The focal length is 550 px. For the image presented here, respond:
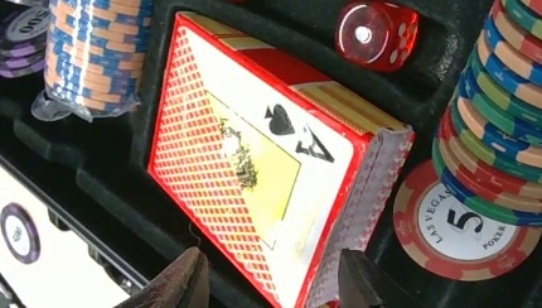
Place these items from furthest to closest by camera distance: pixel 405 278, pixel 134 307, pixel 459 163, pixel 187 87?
1. pixel 187 87
2. pixel 405 278
3. pixel 459 163
4. pixel 134 307

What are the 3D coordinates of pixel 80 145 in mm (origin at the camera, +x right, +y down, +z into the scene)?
(-79, -3, 230)

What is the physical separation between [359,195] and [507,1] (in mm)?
59

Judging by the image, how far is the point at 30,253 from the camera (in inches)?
13.54

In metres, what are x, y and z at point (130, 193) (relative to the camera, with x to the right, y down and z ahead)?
(-0.054, 0.016, 0.213)

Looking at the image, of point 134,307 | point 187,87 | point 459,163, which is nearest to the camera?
point 134,307

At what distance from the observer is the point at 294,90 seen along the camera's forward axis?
15.1cm

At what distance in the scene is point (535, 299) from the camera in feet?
0.445

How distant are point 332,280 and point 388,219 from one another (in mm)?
25

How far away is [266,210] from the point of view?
6.55 inches

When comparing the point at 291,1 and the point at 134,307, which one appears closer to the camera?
the point at 134,307

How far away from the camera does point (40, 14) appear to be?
0.239 metres

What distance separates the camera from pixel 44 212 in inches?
12.81

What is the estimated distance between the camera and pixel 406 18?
0.149 m

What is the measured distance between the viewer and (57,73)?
0.661 feet

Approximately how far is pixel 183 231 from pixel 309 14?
0.089 metres

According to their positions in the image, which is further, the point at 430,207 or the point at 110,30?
the point at 110,30

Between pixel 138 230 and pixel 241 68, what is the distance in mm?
78

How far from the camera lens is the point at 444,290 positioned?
0.161 m

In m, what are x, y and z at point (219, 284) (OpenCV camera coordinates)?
(-0.017, 0.045, 0.186)

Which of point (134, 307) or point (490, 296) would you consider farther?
point (490, 296)

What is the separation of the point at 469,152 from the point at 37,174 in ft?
0.576
